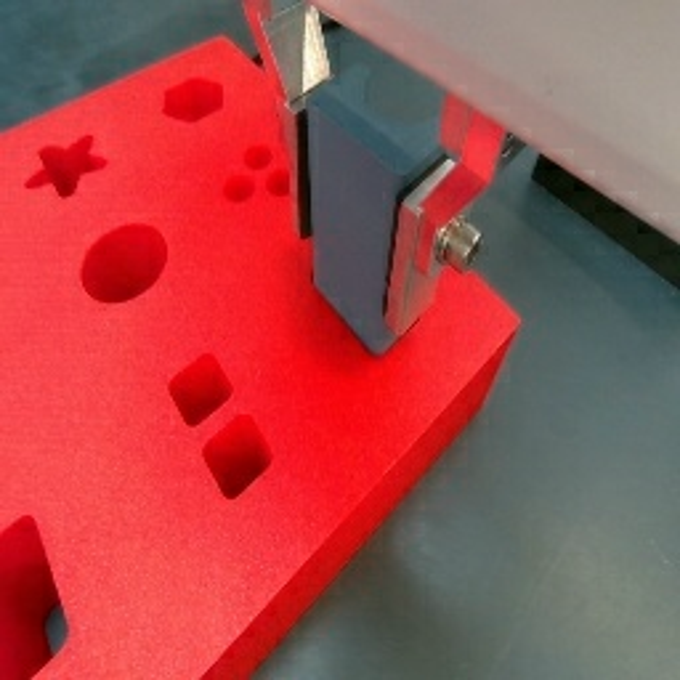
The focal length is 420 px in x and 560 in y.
The distance between the lens and the spot at pixel (96, 585) is twelve centimetres.
The spot at pixel (160, 354) sits fifteen centimetres from the camera.
The depth of the spot at pixel (383, 99) is thirty-three centimetres.
The estimated depth of the spot at pixel (229, 78) from the camera is twenty-four centimetres.
